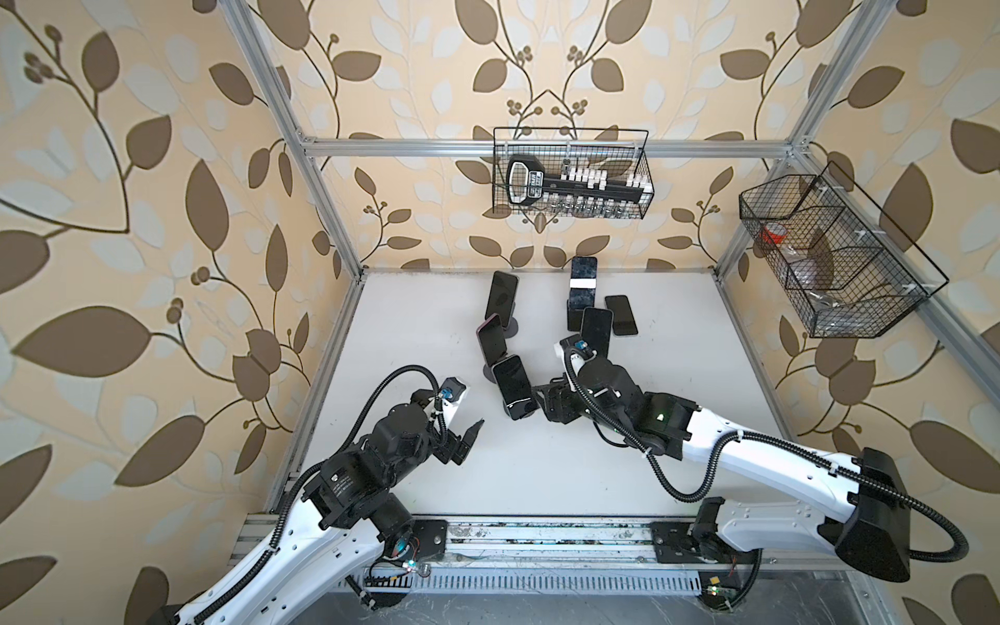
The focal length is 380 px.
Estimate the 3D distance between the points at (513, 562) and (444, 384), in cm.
39.9
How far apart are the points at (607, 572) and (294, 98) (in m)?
1.195
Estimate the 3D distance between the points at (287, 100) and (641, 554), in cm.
122.2
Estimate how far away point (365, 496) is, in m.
0.493
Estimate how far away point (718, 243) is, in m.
1.174
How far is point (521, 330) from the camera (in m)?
1.091
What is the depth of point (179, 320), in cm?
62.7
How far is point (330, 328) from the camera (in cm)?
114.6
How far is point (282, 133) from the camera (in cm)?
89.7
